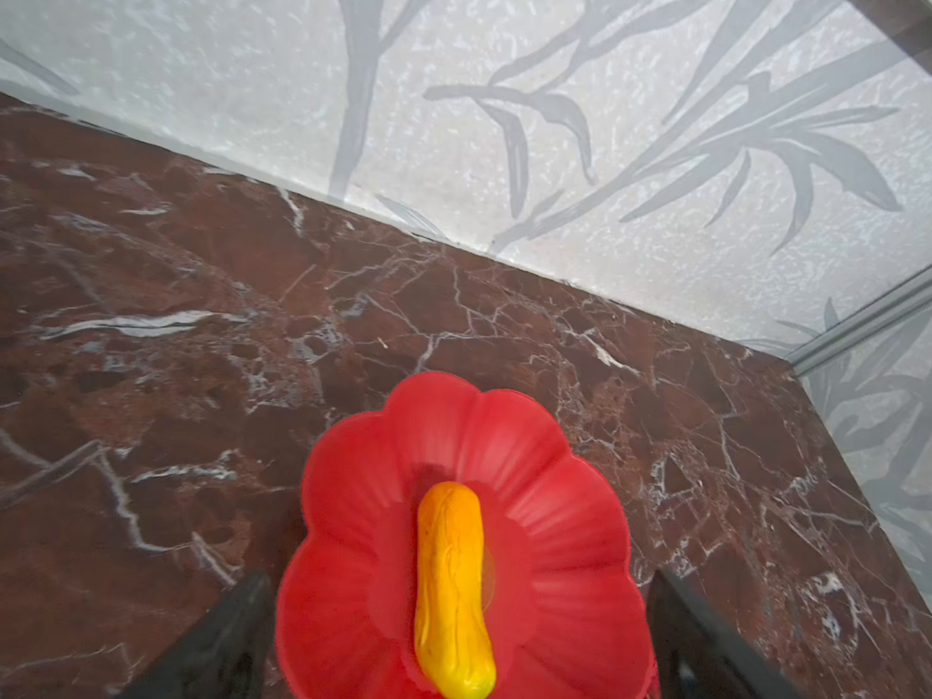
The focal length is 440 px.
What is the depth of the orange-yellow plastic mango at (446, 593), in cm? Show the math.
True span ≈ 4.0 cm
Edge pixels: (417, 596), (480, 590)
Span in pixels = √((480 - 417)² + (596 - 590)²) = 63 px
Depth = focal length × true span / span in pixels = 440 × 4.0 / 63 = 27.9 cm
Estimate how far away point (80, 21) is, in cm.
36.9
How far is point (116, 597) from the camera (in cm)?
23.3
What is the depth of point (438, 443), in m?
0.34
